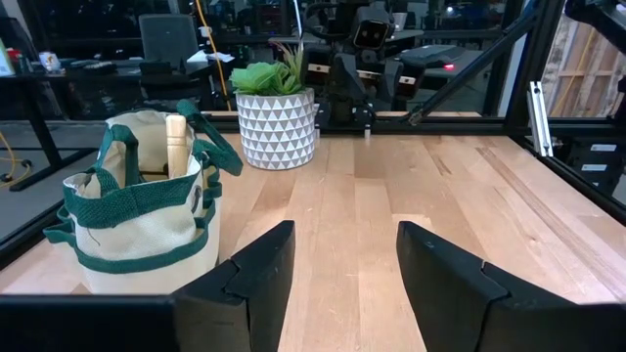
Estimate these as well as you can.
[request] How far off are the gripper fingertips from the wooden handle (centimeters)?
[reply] Looks like 19.0 cm.
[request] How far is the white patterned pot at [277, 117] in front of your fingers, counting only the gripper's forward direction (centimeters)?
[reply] Around 41.1 cm forward.
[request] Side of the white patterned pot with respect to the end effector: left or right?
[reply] The white patterned pot? left.
